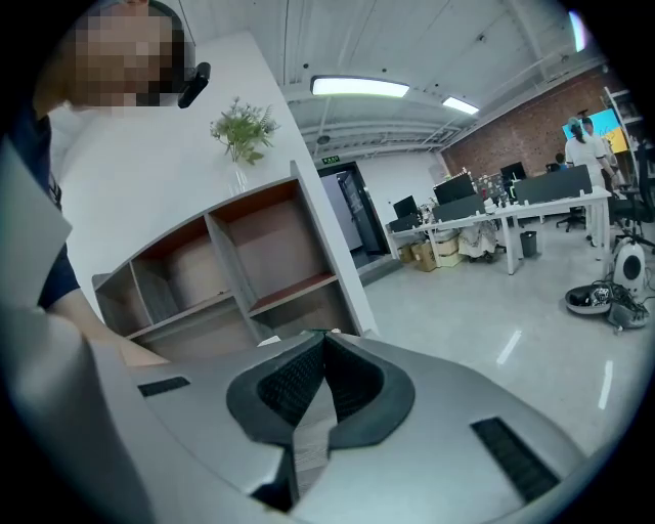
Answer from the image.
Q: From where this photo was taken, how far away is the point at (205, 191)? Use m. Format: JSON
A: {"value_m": 0.430}
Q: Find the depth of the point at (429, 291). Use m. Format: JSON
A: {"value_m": 1.856}
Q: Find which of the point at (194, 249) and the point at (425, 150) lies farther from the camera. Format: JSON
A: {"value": "point at (425, 150)"}
